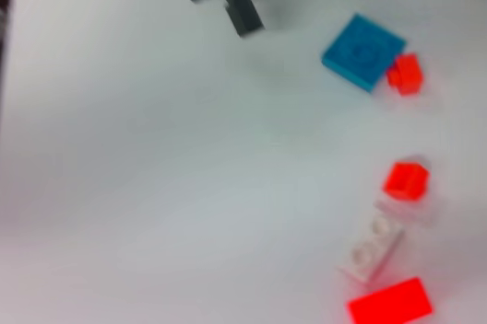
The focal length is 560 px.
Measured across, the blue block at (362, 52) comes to 3.0 centimeters.
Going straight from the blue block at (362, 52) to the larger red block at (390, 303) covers 12.1 centimeters.
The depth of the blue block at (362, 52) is 28.4 centimeters.
